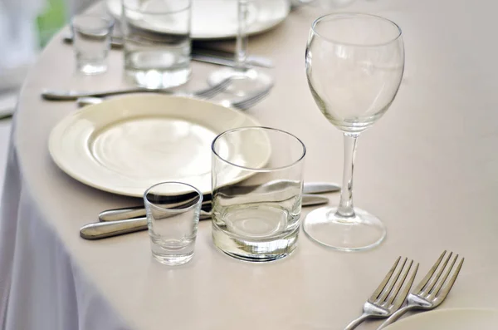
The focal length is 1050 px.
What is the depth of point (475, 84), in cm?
122.5
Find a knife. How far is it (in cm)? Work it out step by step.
Pixel: (142, 222)
Endpoints: (80, 232), (326, 199)
Size in the image = √((326 - 80)² + (232 - 199)²) = 248 px
Physical size ≈ 20.7 cm
Depth = focal length · physical size / size in the image = 1050 · 20.7 / 248 = 87.6 cm
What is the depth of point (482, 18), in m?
1.47
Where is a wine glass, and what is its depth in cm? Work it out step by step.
Pixel: (351, 108)
Endpoints: (343, 249), (358, 13)
Size in the image = √((358 - 343)² + (249 - 13)²) = 236 px
Physical size ≈ 19.1 cm
Depth = focal length · physical size / size in the image = 1050 · 19.1 / 236 = 85.0 cm
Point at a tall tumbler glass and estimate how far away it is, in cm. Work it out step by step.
Pixel: (256, 192)
Endpoints: (255, 260), (258, 127)
Size in the image = √((258 - 255)² + (260 - 127)²) = 133 px
Physical size ≈ 10.9 cm
Depth = focal length · physical size / size in the image = 1050 · 10.9 / 133 = 86.1 cm
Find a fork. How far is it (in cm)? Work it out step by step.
Pixel: (224, 103)
Endpoints: (76, 101), (269, 91)
Size in the image = √((269 - 76)² + (101 - 91)²) = 193 px
Physical size ≈ 20.5 cm
Depth = focal length · physical size / size in the image = 1050 · 20.5 / 193 = 111.5 cm
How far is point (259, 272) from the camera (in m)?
0.84
